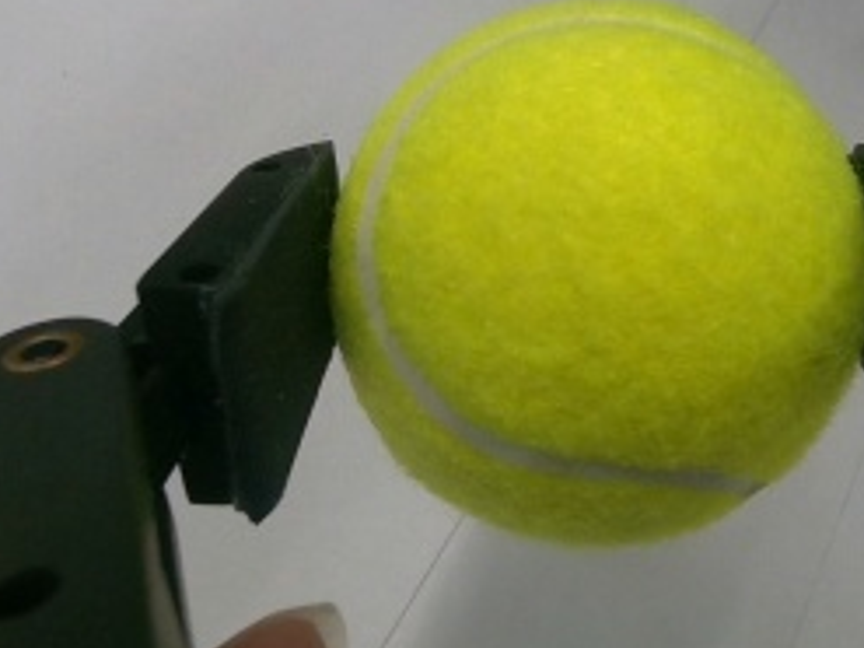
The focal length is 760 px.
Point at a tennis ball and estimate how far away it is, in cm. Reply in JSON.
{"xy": [599, 253], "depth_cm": 8.3}
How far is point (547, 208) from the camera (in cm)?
8.4
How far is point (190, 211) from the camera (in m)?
0.23
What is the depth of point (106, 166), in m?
0.24
